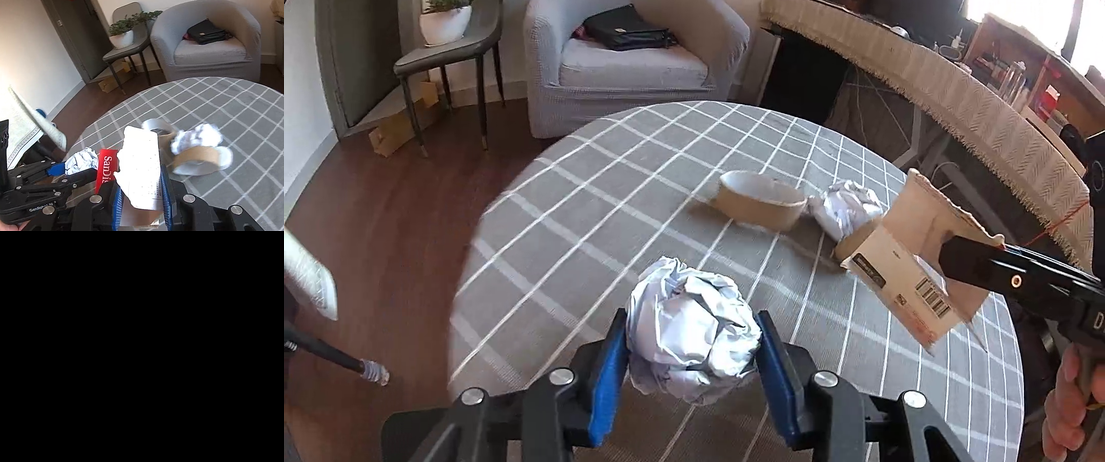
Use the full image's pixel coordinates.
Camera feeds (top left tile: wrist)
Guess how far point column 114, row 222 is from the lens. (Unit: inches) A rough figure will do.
About 2 in.
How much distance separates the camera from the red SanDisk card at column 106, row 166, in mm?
About 136 mm.
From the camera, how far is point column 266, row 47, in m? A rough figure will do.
About 1.07 m.
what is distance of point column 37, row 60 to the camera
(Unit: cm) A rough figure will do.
About 169 cm.
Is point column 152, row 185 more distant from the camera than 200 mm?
No.
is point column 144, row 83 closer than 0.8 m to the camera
No.
